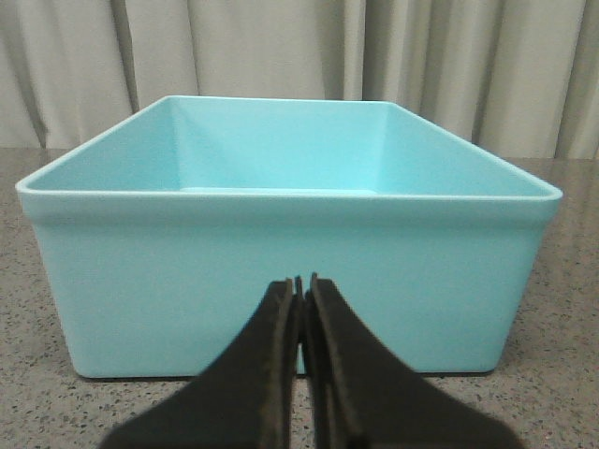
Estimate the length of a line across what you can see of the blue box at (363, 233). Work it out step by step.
Physical size: about 22.1 cm
Endpoints: (36, 239), (544, 231)
Size in the image = sqrt((544 - 36)^2 + (239 - 231)^2) = 508 px
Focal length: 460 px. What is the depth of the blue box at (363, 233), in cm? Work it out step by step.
Distance from the camera = focal length * physical size / size in the image = 460 * 22.1 / 508 = 20.0 cm
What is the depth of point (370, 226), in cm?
20.1
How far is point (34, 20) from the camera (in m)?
0.61
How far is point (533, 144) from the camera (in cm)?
71.0
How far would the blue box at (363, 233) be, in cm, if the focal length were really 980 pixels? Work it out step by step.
Distance from the camera = focal length * physical size / size in the image = 980 * 22.1 / 508 = 42.6 cm
